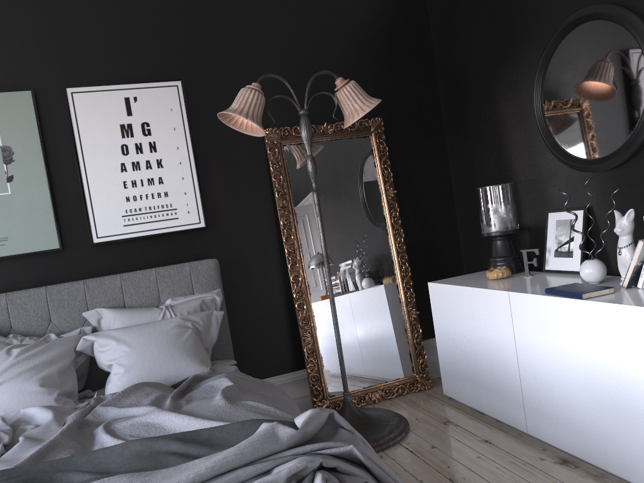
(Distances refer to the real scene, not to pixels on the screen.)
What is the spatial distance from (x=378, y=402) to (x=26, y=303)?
2572mm

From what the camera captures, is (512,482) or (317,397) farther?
(317,397)

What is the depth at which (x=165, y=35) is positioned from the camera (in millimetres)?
3983

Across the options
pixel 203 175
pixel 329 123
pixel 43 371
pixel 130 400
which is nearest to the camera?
pixel 130 400

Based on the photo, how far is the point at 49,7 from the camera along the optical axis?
12.3 feet

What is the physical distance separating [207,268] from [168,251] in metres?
0.32

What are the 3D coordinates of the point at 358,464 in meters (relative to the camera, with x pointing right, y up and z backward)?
(0.13, -0.76, -1.99)

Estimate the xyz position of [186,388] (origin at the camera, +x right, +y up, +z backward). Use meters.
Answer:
(-0.72, -0.73, -2.97)

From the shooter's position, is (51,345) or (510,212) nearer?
(51,345)

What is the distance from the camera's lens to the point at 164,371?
126 inches

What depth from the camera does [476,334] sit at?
141 inches

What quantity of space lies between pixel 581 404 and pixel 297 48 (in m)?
3.15

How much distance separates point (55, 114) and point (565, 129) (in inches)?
130

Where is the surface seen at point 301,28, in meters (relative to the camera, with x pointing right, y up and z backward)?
(-0.16, 1.73, -4.31)

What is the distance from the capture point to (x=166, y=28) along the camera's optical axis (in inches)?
157

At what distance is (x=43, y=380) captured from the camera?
10.1 feet

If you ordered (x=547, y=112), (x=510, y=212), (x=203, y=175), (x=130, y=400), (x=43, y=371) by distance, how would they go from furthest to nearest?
(x=203, y=175) > (x=510, y=212) > (x=547, y=112) > (x=43, y=371) > (x=130, y=400)

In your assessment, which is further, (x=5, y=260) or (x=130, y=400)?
(x=5, y=260)

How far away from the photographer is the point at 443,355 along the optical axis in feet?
13.2

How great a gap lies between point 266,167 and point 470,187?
1642 millimetres

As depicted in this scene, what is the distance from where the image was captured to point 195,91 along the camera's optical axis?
13.3 ft

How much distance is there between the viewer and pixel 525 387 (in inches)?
126

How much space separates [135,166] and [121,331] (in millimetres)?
1200
